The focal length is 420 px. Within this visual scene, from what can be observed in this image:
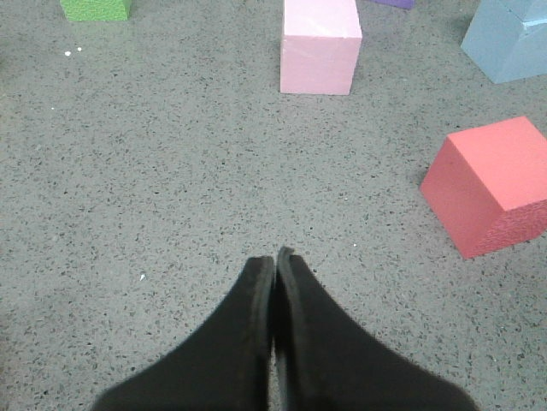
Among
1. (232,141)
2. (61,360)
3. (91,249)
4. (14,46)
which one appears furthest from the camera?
(14,46)

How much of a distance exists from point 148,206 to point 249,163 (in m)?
0.08

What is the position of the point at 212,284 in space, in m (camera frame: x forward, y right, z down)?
(0.268, -0.040, 0.063)

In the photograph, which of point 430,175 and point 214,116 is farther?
point 214,116

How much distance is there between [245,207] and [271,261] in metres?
0.19

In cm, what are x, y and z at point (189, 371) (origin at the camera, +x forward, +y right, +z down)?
(6.4, -1.3, 2.8)

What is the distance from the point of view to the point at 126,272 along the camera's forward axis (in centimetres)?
27.2

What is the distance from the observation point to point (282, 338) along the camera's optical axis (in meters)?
0.10

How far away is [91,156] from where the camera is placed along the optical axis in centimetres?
32.8

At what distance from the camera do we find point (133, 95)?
0.37 m

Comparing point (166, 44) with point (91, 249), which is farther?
point (166, 44)

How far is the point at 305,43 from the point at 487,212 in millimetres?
187

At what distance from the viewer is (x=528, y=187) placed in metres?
0.25

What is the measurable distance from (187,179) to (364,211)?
0.13m

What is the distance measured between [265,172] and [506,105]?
229mm

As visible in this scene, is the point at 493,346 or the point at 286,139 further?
the point at 286,139

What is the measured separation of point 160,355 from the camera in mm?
242

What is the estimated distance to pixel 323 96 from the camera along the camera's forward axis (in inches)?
14.87

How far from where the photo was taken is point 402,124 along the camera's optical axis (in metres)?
0.36

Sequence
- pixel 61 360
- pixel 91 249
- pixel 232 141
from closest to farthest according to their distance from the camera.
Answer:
pixel 61 360 → pixel 91 249 → pixel 232 141

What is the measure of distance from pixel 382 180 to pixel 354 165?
25 mm

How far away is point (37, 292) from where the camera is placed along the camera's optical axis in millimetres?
262

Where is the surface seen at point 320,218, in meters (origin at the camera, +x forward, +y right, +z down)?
(0.300, 0.034, 0.023)
